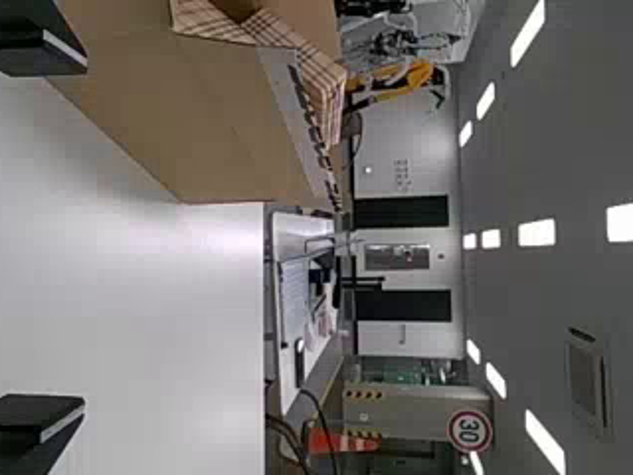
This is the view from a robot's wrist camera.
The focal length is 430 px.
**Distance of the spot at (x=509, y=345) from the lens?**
254 in

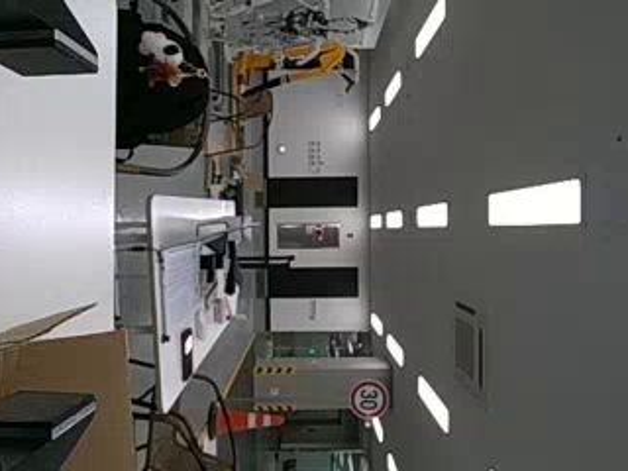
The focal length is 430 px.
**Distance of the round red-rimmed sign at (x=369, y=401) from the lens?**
192 in

